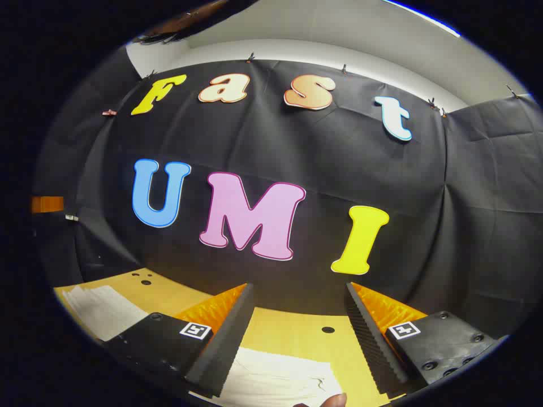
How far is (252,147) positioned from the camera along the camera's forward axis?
617 millimetres

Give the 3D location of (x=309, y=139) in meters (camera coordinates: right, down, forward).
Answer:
(0.125, -0.257, 0.591)

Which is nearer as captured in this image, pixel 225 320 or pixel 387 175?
pixel 225 320

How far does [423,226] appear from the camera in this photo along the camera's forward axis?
54.1 cm

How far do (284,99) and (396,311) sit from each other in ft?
2.435

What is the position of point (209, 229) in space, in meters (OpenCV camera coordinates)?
(-0.236, 0.107, 0.650)

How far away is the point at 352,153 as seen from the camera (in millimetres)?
572

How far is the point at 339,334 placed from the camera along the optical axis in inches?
16.45

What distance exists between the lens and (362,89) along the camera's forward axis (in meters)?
0.562

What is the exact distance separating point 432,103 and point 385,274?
1.011 metres

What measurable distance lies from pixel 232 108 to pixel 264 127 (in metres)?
0.175

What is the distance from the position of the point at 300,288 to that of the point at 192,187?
60.3 cm

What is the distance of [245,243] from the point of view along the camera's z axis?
63.7 cm

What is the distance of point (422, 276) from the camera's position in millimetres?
519

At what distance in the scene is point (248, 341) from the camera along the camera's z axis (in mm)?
382

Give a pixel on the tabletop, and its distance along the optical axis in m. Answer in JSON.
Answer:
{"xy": [298, 333], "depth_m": 0.443}

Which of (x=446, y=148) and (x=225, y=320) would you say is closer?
(x=225, y=320)
